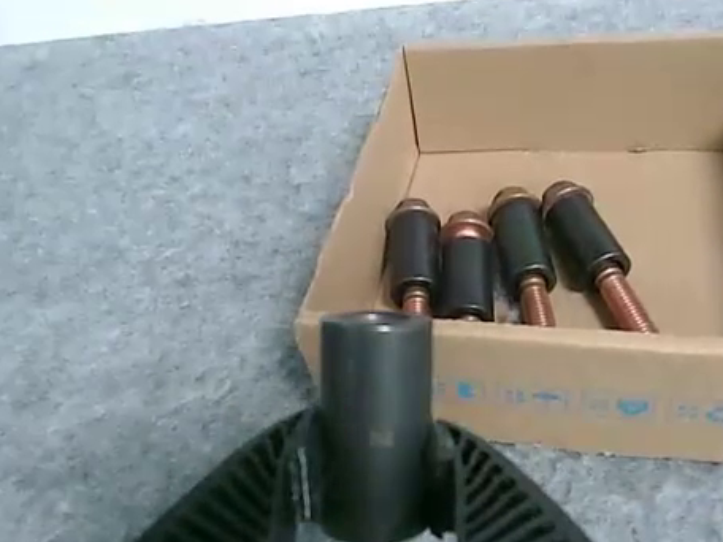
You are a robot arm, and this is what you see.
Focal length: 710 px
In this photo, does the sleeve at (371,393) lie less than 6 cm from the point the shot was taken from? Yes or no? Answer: No.
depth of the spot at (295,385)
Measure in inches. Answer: 9.5 in.
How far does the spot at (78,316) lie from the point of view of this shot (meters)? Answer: 0.286 m.
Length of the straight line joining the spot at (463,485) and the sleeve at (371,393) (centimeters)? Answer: 2.1 cm.
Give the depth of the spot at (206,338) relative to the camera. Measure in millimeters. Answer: 265 mm.
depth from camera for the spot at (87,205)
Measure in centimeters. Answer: 33.9 cm.
